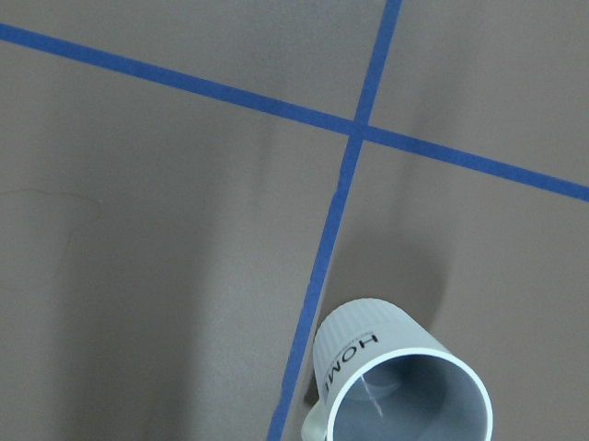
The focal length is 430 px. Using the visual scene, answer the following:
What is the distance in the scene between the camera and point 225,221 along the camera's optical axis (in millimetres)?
285

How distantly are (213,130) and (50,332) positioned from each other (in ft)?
0.571

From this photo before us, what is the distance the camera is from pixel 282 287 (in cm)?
29.3

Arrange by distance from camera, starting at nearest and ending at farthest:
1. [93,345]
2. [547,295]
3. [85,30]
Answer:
1. [85,30]
2. [93,345]
3. [547,295]

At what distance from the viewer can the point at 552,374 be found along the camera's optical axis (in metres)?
0.314

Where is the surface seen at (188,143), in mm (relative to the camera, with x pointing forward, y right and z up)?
(278, -70, 49)

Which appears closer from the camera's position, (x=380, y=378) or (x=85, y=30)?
(x=85, y=30)

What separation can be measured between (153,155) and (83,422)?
0.622ft

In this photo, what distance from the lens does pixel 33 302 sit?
281 mm

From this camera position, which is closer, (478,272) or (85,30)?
(85,30)

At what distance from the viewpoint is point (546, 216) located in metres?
0.301

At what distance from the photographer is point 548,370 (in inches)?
12.35

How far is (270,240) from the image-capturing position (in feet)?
0.947

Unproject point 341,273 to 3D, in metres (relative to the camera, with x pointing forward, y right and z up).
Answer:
(0.295, 0.032, -0.038)

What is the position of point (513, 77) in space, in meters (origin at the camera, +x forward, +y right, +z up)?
(0.289, 0.149, 0.097)

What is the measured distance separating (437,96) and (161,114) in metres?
0.183

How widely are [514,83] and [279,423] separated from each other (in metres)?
0.288

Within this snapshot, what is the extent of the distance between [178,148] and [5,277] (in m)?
0.142

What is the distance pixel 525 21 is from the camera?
0.937ft

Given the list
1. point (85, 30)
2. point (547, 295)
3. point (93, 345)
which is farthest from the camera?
point (547, 295)

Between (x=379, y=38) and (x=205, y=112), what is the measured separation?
0.124 m

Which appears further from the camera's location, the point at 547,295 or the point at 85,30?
the point at 547,295

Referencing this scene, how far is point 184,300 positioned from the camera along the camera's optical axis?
11.36 inches
